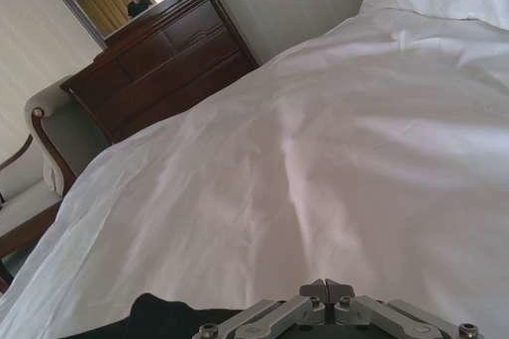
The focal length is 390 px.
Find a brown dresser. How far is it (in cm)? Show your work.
Pixel: (178, 56)
Opposite edges: (86, 109), (232, 23)
Apparent span = sqrt((232 - 86)^2 + (109 - 23)^2) = 169 px
Actual span ≈ 111.5 cm
Distance = focal length * actual span / apparent span = 390 * 111.5 / 169 = 257.3 cm
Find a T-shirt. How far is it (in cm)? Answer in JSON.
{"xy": [135, 8], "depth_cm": 268.7}
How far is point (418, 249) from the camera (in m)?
0.320
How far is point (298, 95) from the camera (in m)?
0.760
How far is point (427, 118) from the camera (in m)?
0.458
